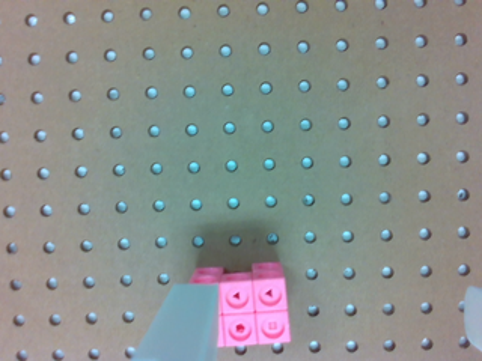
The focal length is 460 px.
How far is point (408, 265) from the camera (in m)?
0.309
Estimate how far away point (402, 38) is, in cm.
29.9
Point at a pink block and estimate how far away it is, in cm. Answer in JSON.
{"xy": [271, 324], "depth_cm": 27.4}
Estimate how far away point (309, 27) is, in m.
0.300
